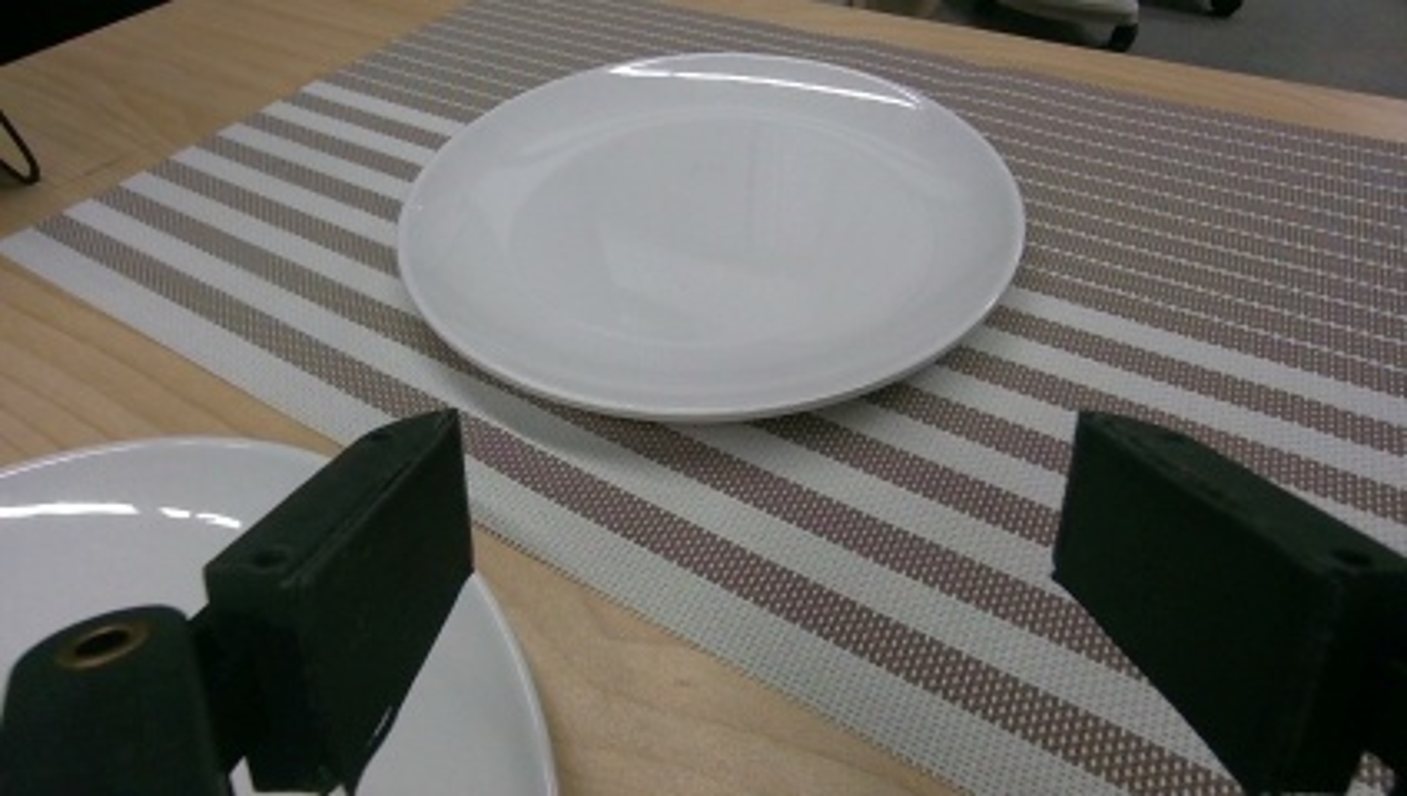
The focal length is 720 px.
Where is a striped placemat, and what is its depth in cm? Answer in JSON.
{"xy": [1163, 213], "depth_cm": 25.2}
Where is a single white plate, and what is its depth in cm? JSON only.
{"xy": [715, 227], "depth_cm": 25.0}
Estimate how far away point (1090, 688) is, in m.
0.146
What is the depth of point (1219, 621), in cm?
7.1
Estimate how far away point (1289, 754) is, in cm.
6.5
